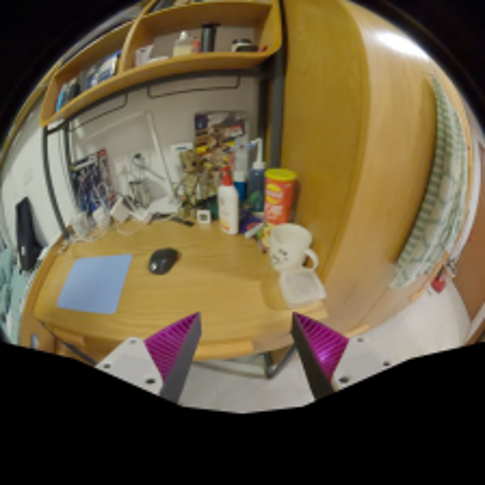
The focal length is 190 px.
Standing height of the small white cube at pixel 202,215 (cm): 4
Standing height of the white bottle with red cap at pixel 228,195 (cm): 15
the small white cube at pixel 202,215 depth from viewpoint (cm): 62
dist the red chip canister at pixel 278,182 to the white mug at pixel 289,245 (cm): 14
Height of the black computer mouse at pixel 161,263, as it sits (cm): 3
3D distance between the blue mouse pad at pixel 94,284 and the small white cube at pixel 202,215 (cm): 42
